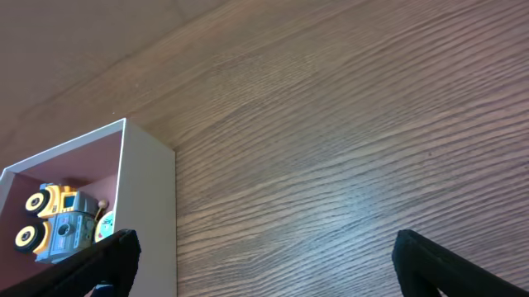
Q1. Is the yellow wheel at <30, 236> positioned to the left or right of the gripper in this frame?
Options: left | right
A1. left

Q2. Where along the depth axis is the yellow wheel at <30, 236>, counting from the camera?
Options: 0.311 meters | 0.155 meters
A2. 0.311 meters

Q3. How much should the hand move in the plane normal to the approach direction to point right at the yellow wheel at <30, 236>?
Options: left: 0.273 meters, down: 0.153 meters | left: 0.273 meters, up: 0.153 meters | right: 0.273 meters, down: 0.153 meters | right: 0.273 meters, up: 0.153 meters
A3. left: 0.273 meters, down: 0.153 meters

